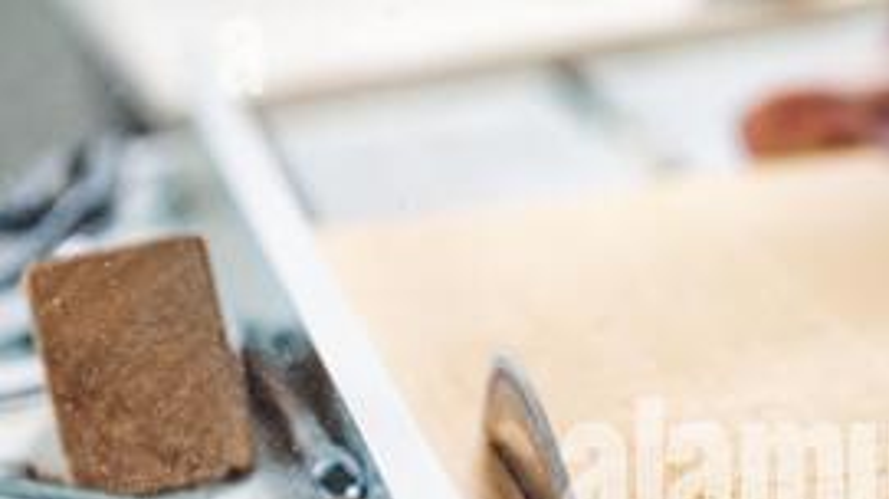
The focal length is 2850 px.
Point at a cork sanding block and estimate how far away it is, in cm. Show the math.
Pixel: (142, 369)
Opposite edges: (100, 254), (185, 487)
Size in pixels = sqrt((185 - 100)^2 + (487 - 254)^2) = 248 px
Real size ≈ 7.0 cm
Distance = focal length * real size / size in pixels = 2850 * 7.0 / 248 = 80.4 cm
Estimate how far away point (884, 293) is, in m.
0.937
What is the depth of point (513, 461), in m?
0.808
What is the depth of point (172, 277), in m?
0.803
